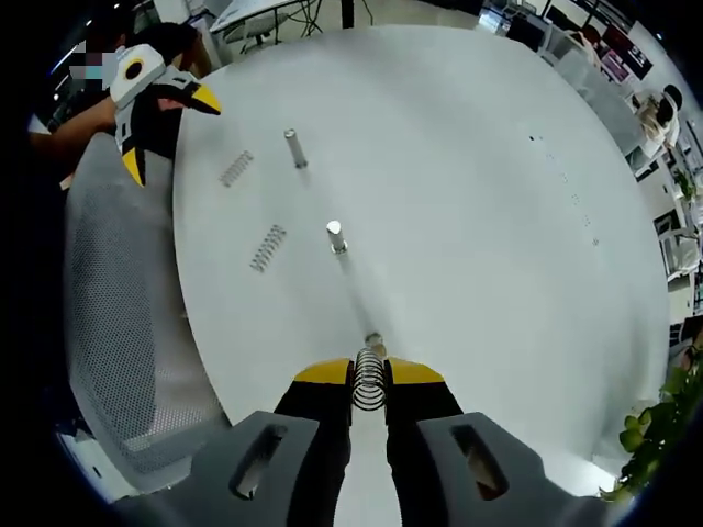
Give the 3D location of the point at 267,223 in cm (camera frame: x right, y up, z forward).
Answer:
(-10.3, 4.2, 24.1)

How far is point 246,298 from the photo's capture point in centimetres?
22.2

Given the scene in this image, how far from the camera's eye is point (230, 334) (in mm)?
213

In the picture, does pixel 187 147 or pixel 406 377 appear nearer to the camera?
pixel 406 377

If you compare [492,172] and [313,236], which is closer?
[313,236]

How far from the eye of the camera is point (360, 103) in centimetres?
28.6

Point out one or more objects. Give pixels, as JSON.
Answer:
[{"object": "small bright steel coil spring", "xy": [370, 379]}]

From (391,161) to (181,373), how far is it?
36.0 centimetres

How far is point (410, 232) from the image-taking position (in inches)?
9.42

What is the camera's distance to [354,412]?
197 mm

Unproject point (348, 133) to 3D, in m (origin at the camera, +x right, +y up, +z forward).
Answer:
(-0.015, 0.166, 0.271)

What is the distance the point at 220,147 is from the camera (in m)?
0.270

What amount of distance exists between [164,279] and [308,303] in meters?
0.215

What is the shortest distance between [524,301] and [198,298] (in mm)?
381

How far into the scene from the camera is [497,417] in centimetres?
19.1

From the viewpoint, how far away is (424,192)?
0.824 feet

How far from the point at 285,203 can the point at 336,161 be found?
3.10 inches
